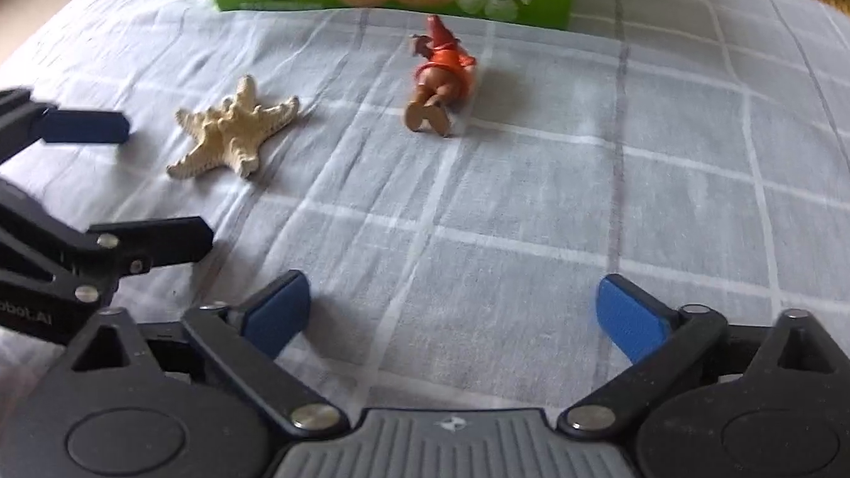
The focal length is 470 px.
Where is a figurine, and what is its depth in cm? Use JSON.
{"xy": [440, 81], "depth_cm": 20.1}
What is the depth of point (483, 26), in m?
0.241
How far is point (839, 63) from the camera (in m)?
0.251
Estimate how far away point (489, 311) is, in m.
0.150
